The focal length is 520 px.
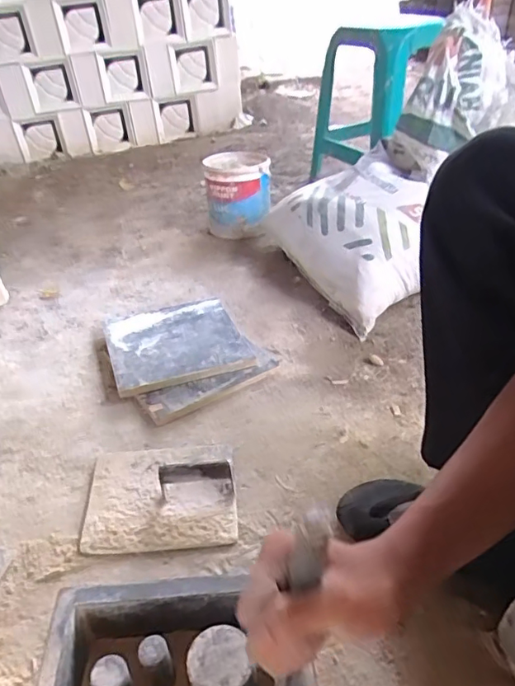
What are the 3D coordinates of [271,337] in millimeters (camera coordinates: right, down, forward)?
(29, -11, 1043)

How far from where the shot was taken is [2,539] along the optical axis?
0.691 metres

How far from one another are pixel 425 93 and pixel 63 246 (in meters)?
0.974

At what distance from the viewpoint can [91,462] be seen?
0.793m

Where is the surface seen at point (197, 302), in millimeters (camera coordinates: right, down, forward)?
(-129, -88, 1125)

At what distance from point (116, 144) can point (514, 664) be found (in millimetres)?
2234

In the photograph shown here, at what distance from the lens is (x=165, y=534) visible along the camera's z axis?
2.253ft

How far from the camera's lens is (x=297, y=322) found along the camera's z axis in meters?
1.070

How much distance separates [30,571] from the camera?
65.8 cm

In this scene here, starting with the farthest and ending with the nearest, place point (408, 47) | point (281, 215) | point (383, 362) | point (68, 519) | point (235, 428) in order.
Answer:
point (408, 47) > point (281, 215) > point (383, 362) > point (235, 428) > point (68, 519)

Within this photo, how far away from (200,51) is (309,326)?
1708 millimetres

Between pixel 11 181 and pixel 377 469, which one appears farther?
pixel 11 181

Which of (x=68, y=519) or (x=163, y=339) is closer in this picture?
(x=68, y=519)

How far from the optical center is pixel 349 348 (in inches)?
39.85

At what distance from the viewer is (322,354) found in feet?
3.272

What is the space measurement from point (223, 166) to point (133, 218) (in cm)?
34.5

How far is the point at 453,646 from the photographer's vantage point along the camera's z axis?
0.566 meters

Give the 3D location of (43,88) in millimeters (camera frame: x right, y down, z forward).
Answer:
(-826, -983, 2006)

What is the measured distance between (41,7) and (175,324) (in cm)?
149.7

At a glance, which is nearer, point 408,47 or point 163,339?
point 163,339

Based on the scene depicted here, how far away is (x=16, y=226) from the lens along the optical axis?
5.152 feet

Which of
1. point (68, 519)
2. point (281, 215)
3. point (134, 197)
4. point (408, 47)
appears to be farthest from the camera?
point (134, 197)

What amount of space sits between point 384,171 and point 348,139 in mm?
900
